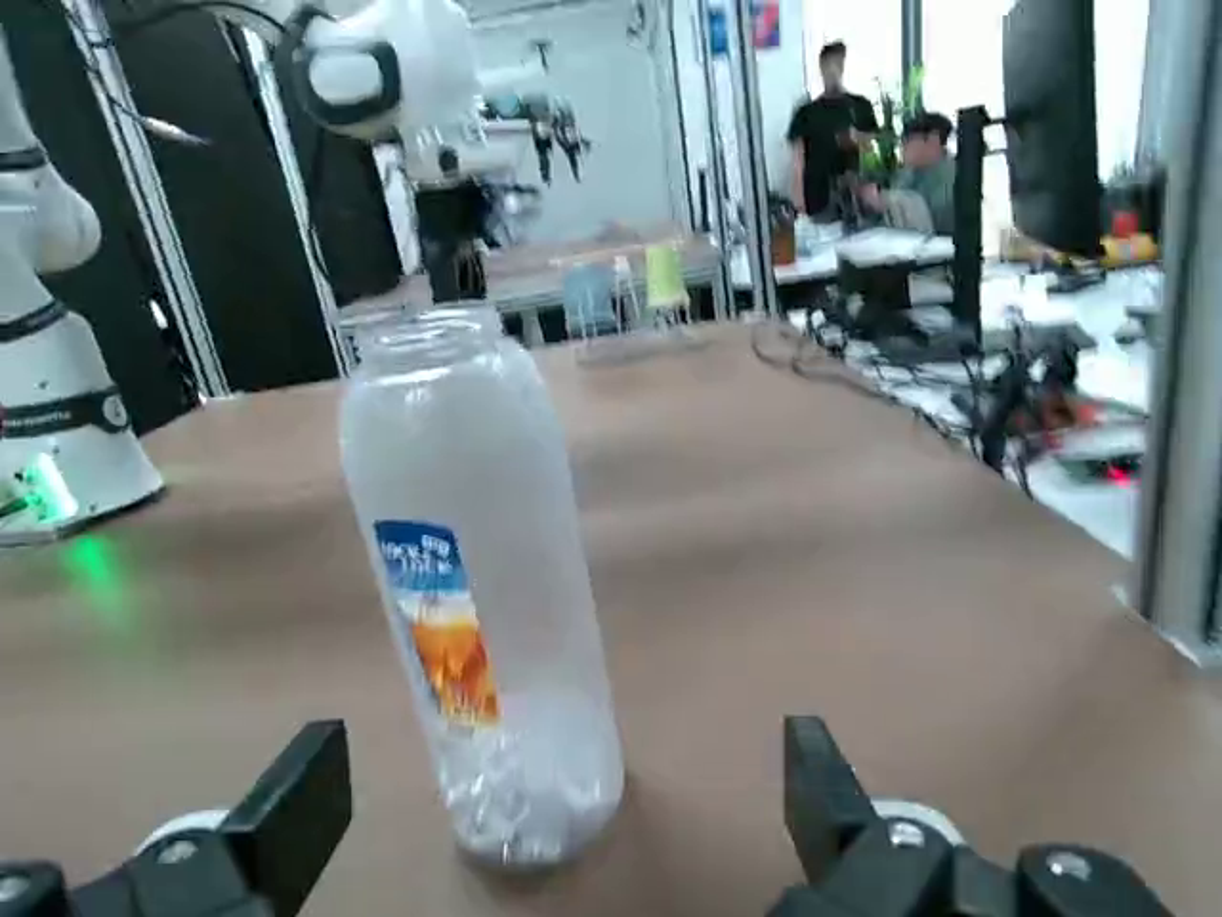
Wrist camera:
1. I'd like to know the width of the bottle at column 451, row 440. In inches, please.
3 inches, roughly.
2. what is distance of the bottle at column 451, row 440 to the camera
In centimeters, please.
Depth: 27 centimeters.
